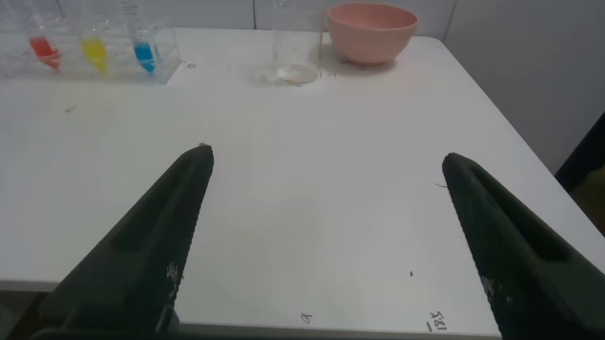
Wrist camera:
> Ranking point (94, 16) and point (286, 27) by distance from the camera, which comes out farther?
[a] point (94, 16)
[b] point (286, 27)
[a] point (94, 16)
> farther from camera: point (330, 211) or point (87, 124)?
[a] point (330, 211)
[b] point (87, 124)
[b] point (87, 124)
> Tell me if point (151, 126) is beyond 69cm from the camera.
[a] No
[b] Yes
[a] No
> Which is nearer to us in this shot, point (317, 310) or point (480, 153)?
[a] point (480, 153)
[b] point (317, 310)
[b] point (317, 310)
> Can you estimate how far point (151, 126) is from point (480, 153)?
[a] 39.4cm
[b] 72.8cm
[a] 39.4cm
